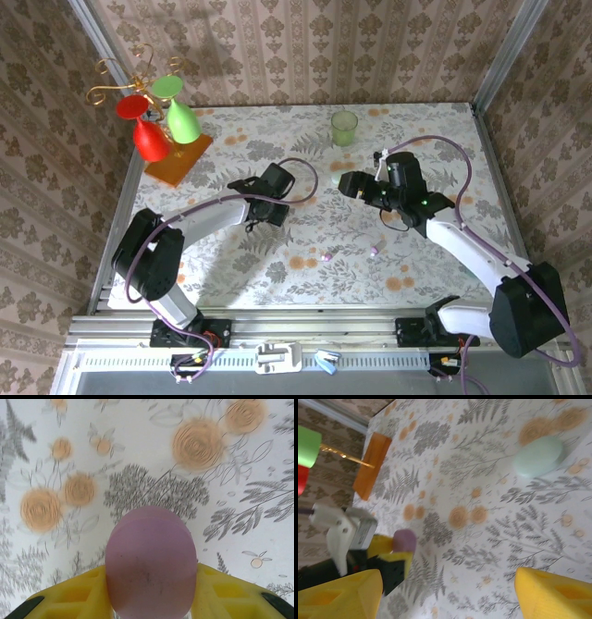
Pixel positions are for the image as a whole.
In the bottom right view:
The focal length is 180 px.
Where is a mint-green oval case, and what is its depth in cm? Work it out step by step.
Position in the image: (539, 456)
Endpoints: (532, 442), (547, 472)
Size in pixels = sqrt((547 - 532)^2 + (472 - 442)^2) = 34 px
Physical size ≈ 4.3 cm
Depth = focal length * physical size / size in pixels = 180 * 4.3 / 34 = 22.8 cm
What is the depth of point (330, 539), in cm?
21.6
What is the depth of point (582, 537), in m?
0.194
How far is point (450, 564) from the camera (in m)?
0.306
